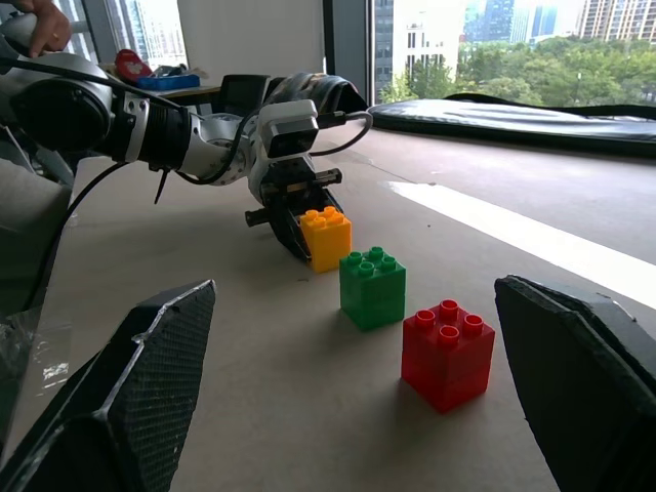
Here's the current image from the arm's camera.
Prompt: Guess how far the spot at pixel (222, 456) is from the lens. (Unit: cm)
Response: 17.6 centimeters.

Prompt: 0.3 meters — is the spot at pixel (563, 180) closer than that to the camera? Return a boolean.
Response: False

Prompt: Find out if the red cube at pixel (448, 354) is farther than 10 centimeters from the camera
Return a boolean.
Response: True

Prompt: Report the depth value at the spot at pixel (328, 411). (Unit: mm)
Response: 195 millimeters.

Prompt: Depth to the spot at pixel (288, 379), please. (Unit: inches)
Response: 8.5 inches.

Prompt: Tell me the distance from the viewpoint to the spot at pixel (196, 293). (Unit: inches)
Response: 3.5 inches.

